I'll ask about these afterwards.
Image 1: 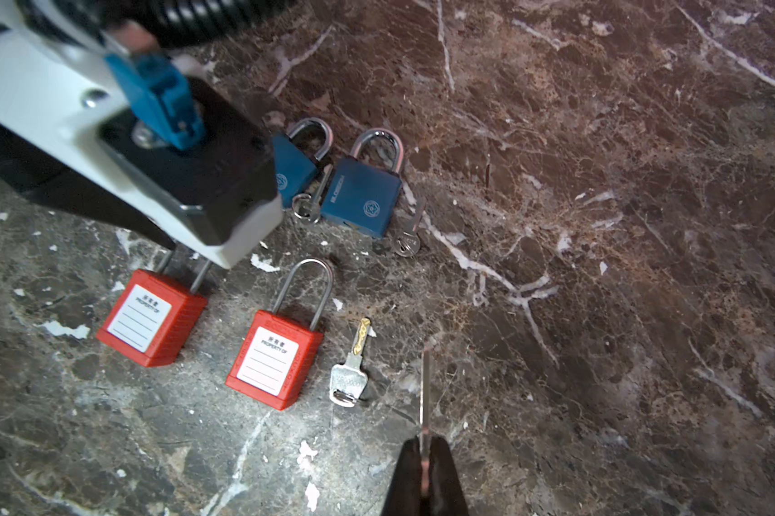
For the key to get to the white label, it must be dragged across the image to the left.
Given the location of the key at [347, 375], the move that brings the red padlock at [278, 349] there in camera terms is 1.5 inches to the right, 0.8 inches down and 0.6 inches forward.
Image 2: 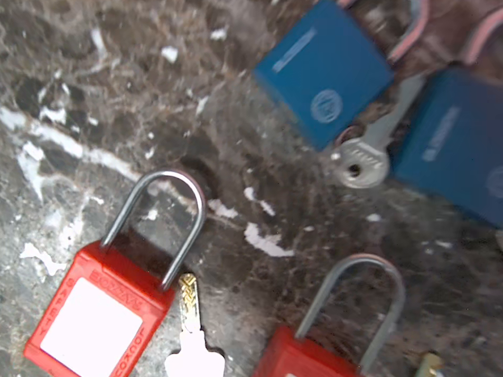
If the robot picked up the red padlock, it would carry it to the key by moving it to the right in the frame.
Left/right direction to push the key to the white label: left.
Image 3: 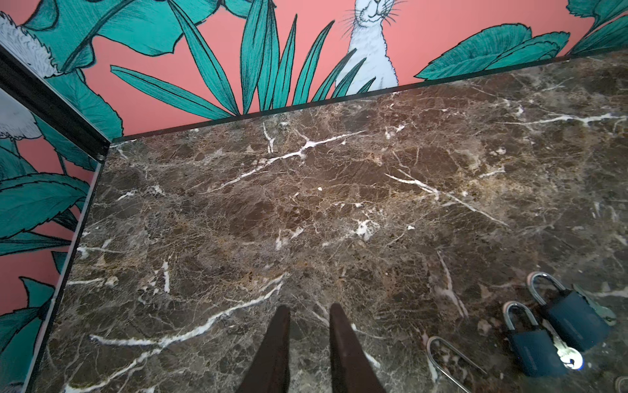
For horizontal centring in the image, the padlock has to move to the left.
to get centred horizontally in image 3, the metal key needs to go left.
